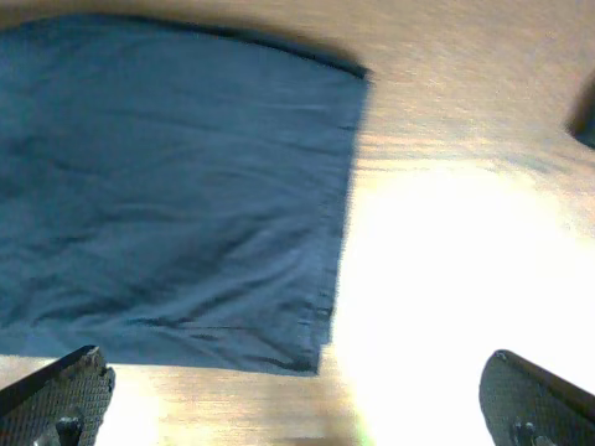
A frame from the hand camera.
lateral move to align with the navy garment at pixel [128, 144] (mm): left by 133
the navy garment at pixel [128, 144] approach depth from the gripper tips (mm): 243
